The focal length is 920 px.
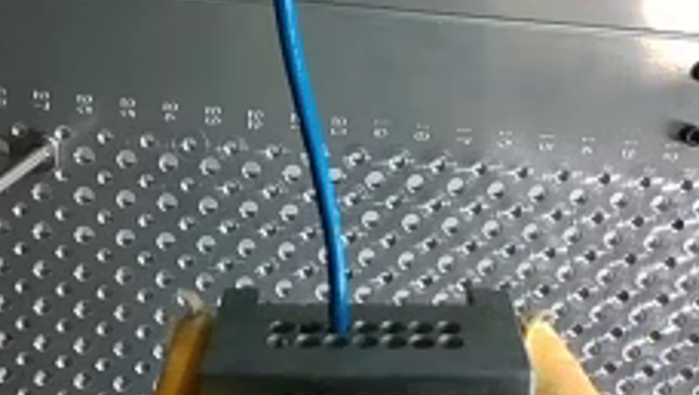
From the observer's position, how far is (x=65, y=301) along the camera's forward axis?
1.517 ft

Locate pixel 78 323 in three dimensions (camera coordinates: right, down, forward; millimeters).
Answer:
(-137, 64, 466)

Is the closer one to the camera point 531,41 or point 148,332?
point 531,41

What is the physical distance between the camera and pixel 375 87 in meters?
0.434

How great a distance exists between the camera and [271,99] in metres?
0.435

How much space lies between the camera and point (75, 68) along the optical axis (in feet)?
1.413

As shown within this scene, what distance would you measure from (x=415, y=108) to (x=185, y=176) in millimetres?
115

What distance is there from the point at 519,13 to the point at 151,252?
0.210 metres

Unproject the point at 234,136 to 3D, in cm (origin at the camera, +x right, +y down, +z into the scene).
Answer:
(-5.5, -2.9, 44.0)

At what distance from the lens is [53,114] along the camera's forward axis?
437mm

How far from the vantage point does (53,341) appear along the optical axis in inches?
18.44

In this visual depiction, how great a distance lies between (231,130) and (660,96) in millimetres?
203

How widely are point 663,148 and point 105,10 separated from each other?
0.269 m

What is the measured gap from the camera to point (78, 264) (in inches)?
17.99

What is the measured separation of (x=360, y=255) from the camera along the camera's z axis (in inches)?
18.03

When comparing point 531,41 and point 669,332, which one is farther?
point 669,332

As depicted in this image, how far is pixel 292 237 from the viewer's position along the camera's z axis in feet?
1.489

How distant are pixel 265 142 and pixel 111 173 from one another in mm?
75

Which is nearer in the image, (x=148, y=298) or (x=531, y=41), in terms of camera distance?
(x=531, y=41)

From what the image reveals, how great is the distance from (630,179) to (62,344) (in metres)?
0.295

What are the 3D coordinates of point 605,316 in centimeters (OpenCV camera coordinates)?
(13.0, 6.1, 46.8)
